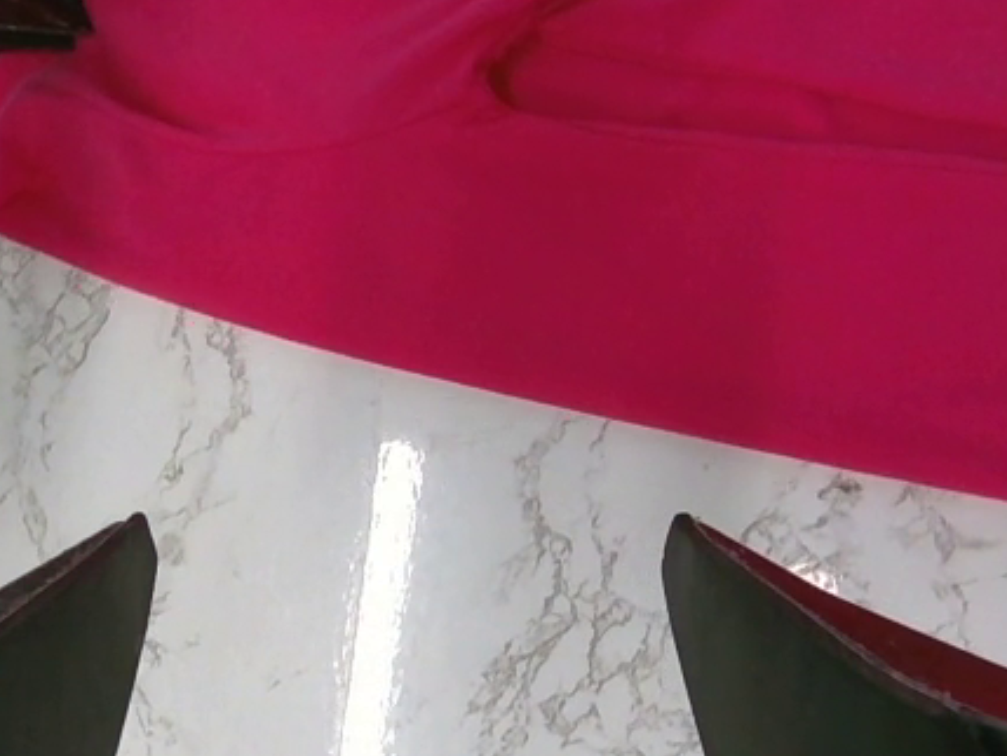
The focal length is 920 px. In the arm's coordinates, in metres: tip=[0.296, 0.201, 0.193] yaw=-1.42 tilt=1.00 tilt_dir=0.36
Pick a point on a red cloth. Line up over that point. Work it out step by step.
Red cloth: at (773, 151)
Spot straight below the gripper: (564, 528)
Gap right in the image ≈ 0.072 m
Gap up in the image ≈ 0.123 m
Image right, in the arm's axes = (cos(yaw), sin(yaw)) = (cos(-1.42), sin(-1.42)) = (0.150, -0.989)
Image up, in the arm's axes = (-sin(yaw), cos(yaw)) = (0.989, 0.150)
Move = gap right * image right + gap up * image up = 0.072 * (0.150, -0.989) + 0.123 * (0.989, 0.150) = (0.132, -0.053) m
New position = tip + move = (0.296, 0.201) + (0.132, -0.053) = (0.428, 0.148) m
Length of the move = sqrt(0.132^2 + (-0.053)^2) = 0.142 m
Lined up before moving (within 0.02 m)? 0.142 >= 0.02, so no
